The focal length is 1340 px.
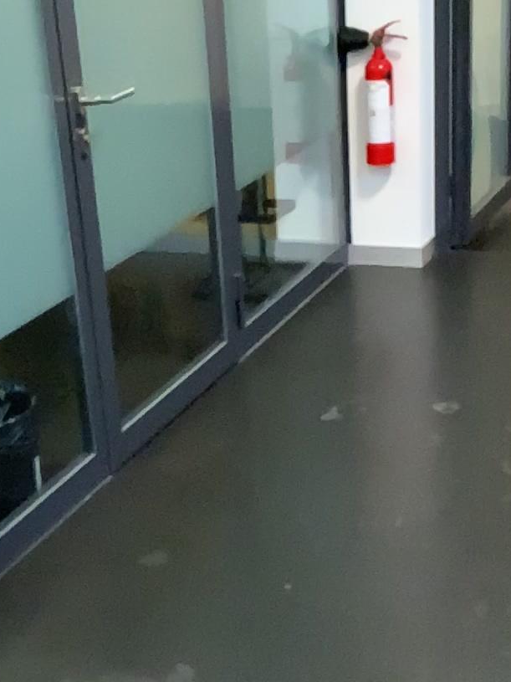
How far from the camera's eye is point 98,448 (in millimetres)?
3528

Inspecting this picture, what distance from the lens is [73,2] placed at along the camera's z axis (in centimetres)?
332

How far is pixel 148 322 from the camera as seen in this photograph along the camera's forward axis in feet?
13.5

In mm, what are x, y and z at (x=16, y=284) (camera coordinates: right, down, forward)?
(-569, -133, 3192)

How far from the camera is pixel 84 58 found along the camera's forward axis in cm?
339

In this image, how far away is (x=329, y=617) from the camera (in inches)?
113

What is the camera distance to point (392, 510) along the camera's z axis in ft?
10.9

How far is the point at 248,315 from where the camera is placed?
4608 millimetres

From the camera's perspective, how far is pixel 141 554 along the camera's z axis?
3.18 meters

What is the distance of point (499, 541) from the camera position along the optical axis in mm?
3132
